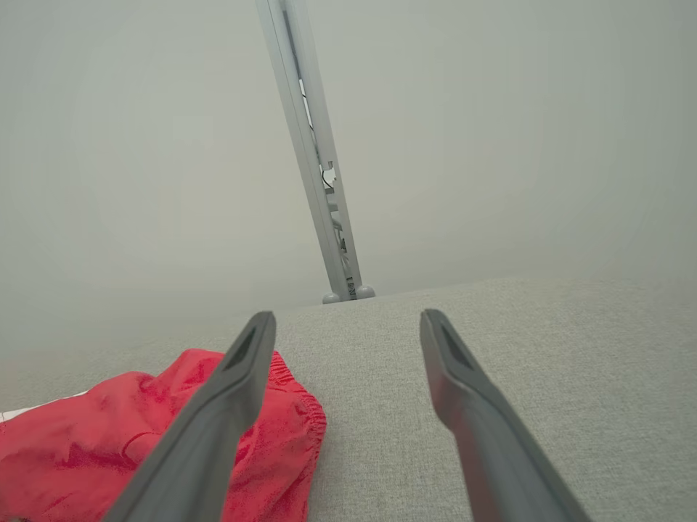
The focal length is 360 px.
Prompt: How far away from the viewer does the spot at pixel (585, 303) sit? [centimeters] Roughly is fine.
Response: 35 cm

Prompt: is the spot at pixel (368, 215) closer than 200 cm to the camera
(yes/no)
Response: yes

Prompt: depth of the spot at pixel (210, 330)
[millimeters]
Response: 445 mm

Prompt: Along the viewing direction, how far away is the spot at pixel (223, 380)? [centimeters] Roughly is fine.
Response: 8 cm

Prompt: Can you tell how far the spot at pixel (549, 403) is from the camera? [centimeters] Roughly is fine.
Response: 24 cm

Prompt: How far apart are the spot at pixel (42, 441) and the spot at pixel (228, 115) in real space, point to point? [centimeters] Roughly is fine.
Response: 54 cm

